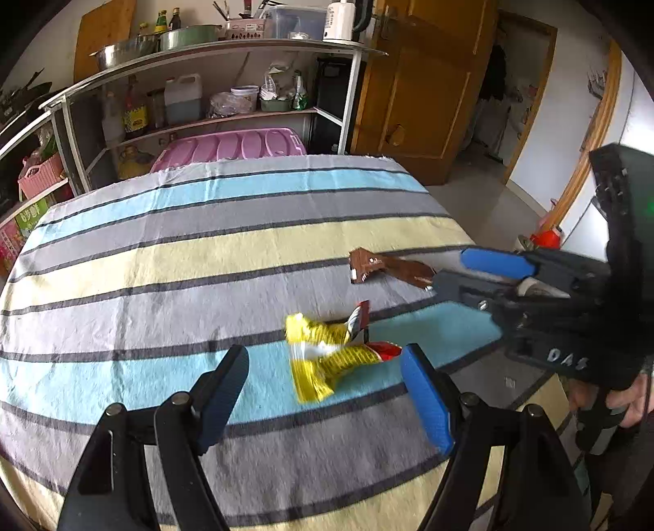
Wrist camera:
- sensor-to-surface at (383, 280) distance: 19 centimetres
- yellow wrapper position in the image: (327, 359)
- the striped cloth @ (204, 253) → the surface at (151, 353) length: 9 centimetres
